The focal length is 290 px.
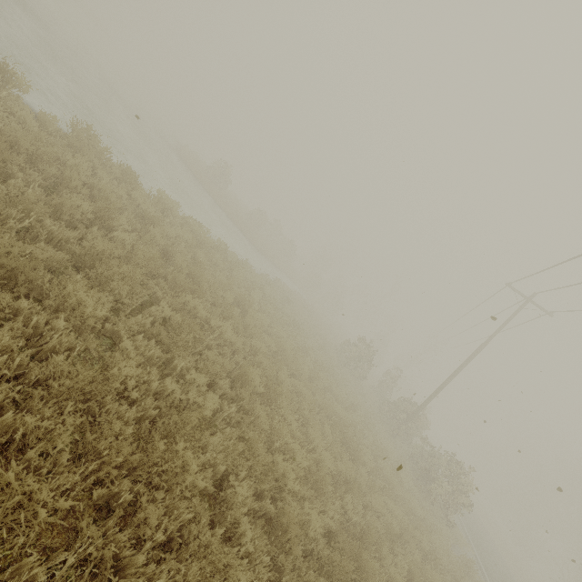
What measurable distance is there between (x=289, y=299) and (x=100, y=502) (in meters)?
15.7

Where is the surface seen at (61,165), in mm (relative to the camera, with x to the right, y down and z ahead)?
(-5129, -2813, 6500)

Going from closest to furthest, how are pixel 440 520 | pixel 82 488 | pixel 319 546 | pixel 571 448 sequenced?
1. pixel 82 488
2. pixel 319 546
3. pixel 440 520
4. pixel 571 448

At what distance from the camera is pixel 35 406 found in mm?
2852

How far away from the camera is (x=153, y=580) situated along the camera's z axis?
2.77 metres

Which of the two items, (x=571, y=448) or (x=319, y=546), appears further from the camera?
(x=571, y=448)

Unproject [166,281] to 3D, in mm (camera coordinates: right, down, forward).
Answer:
(-3008, -231, 7051)

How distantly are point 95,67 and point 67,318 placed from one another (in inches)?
971

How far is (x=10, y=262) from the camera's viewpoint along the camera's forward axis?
3.42 metres

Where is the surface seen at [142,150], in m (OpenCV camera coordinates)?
(-8.06, -7.61, 15.77)

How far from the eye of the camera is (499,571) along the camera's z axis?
17609 millimetres

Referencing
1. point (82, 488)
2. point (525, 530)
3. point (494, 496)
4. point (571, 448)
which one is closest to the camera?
point (82, 488)

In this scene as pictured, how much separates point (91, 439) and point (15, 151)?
5673 millimetres

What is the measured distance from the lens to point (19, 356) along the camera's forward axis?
307cm

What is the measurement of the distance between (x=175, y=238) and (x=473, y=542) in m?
23.5

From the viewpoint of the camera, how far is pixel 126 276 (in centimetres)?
525

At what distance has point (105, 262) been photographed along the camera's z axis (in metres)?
5.31

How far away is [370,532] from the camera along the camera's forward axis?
6227mm

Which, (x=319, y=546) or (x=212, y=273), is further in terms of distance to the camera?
(x=212, y=273)

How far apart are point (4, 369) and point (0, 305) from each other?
0.69 m

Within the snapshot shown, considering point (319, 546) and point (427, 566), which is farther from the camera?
point (427, 566)
